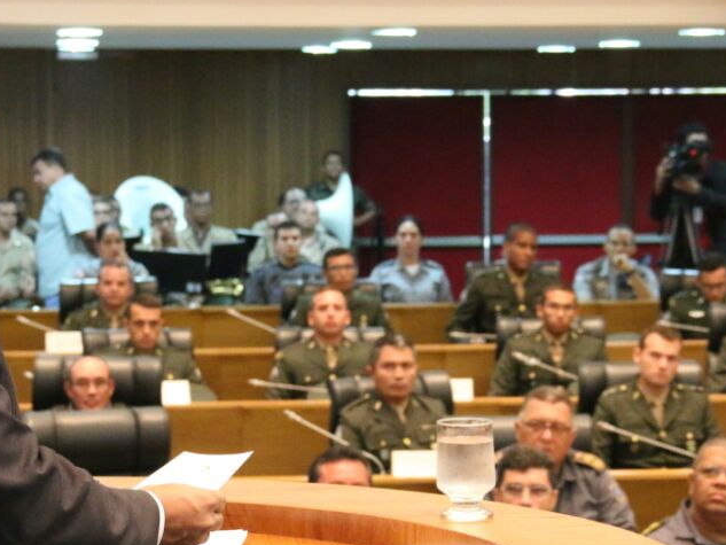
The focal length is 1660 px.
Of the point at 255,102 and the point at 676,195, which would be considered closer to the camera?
the point at 676,195

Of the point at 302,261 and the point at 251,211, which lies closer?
the point at 302,261

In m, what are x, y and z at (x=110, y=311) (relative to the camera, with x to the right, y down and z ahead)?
(-1.30, 0.20, 8.58)

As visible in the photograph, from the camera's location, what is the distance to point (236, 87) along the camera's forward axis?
13278 millimetres

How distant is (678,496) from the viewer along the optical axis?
5.63 metres

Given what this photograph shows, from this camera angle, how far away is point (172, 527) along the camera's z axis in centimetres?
152

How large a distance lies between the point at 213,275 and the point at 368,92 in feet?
11.3

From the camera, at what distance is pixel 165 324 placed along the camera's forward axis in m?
8.83

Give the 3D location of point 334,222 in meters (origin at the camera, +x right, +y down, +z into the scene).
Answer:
(-0.22, -0.38, 12.58)

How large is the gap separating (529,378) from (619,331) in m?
2.21

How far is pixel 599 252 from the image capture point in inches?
535

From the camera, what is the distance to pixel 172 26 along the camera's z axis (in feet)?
26.4

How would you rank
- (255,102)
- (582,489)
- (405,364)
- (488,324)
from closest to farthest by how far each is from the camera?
(582,489), (405,364), (488,324), (255,102)

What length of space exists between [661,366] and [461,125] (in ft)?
23.6

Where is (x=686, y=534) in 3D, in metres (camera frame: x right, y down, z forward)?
(0.84, 0.68, 4.25)

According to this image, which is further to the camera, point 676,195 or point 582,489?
point 676,195

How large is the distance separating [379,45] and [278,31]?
1.72m

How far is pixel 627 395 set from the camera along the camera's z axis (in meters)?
6.47

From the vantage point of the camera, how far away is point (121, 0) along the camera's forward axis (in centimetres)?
794

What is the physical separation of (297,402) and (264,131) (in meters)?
6.86

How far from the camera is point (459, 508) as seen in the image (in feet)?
6.52

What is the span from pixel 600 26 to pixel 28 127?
6.14 meters

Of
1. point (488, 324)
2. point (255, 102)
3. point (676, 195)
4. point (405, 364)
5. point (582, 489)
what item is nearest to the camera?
point (582, 489)
